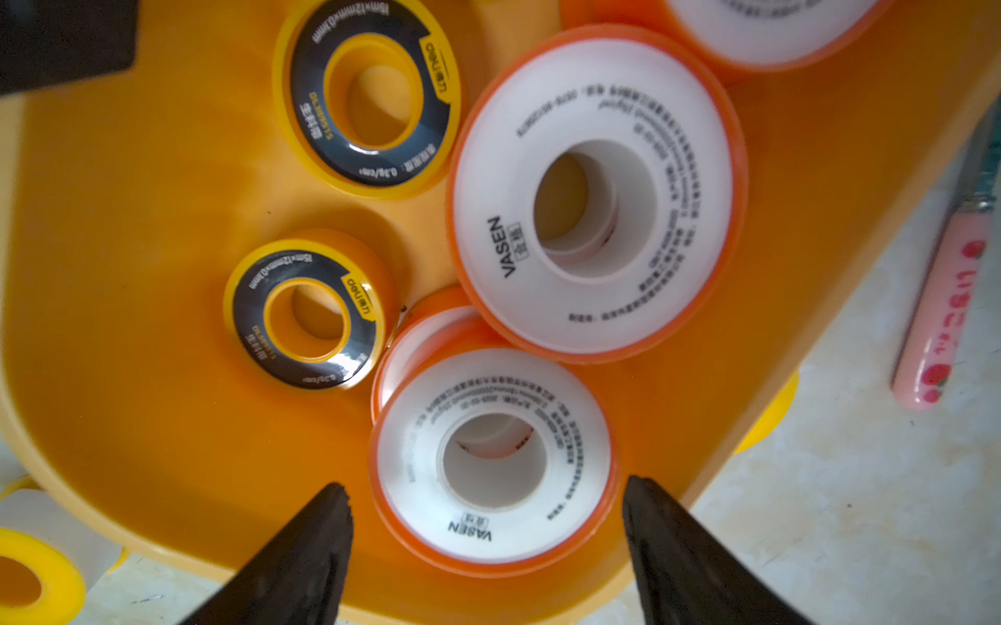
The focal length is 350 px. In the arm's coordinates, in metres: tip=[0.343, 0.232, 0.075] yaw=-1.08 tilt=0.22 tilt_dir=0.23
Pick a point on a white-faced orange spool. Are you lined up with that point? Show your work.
White-faced orange spool: pixel (491, 517)
Spot straight below the gripper: (490, 480)
Gap right in the image: about 0.001 m
Gap up in the image: about -0.014 m
Image right, in the arm's axes = (cos(yaw), sin(yaw)) = (cos(-1.08), sin(-1.08)) = (0.471, -0.882)
Image up, in the arm's axes = (-sin(yaw), cos(yaw)) = (0.882, 0.471)
Move = gap right * image right + gap up * image up = 0.001 * (0.471, -0.882) + (-0.014) * (0.882, 0.471) = (-0.012, -0.007) m
Target = tip + move = (0.343, 0.232) + (-0.012, -0.007) = (0.331, 0.225) m
Distance to move = sqrt((-0.012)^2 + (-0.007)^2) = 0.014 m
Lined up (within 0.02 m)? 0.014 < 0.02, so yes
